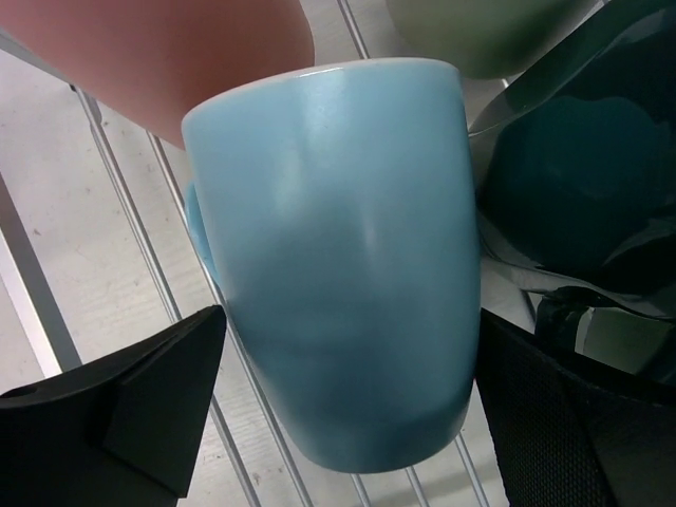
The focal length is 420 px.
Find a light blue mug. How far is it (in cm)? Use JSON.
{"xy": [330, 203], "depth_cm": 9.0}
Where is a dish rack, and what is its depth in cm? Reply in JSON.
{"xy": [36, 306], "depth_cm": 13.1}
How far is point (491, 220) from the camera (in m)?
0.126
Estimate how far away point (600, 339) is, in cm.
13.0
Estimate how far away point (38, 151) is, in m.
0.230
